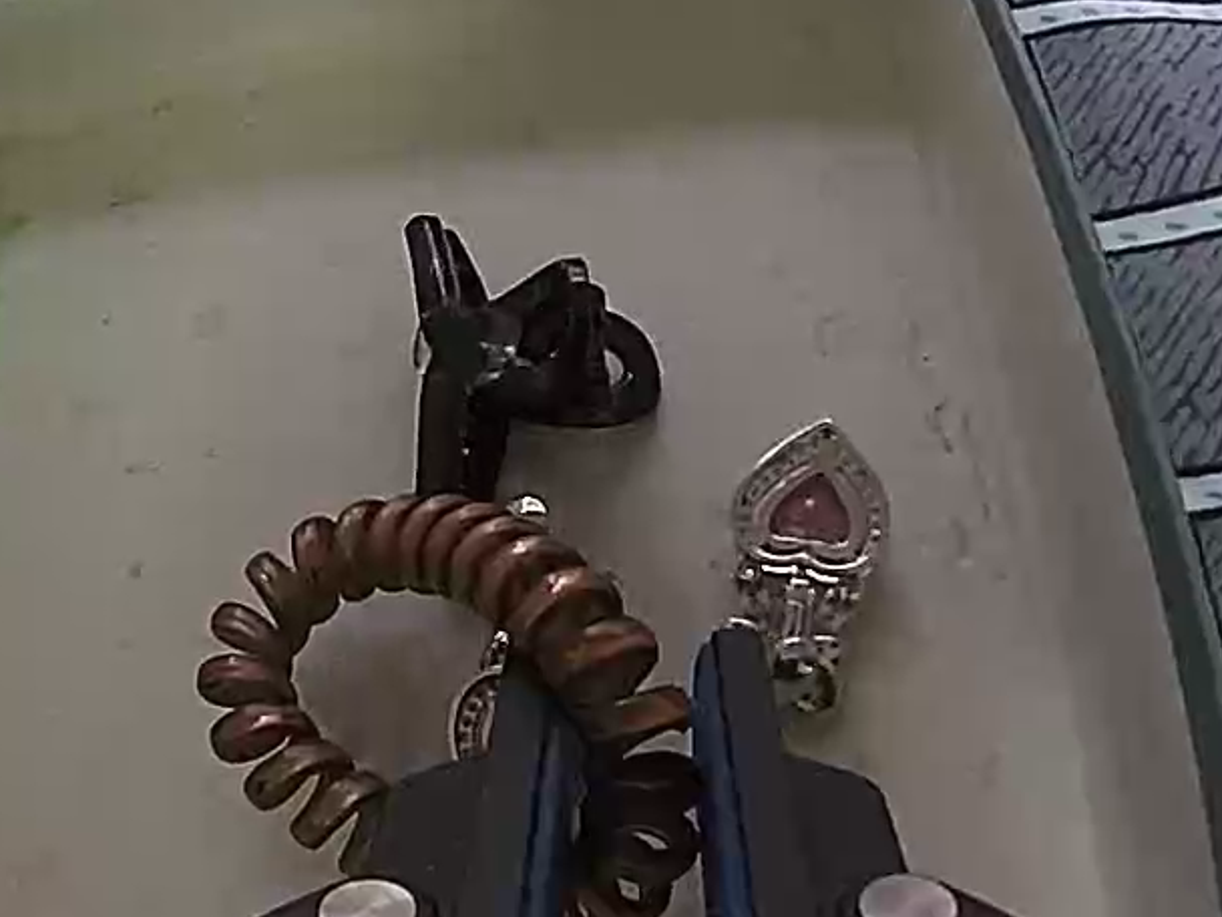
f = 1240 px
Could you estimate how far the silver hair clip near 806,511 is from the camera?
A. 14 centimeters B. 7 centimeters
Answer: A.
How long is the silver hair clip near 806,511, as best you can tell?
A. 3 centimeters B. 7 centimeters
Answer: A.
check: width of the silver hair clip near 806,511 < 3 centimeters?
A. Yes B. No
Answer: A.
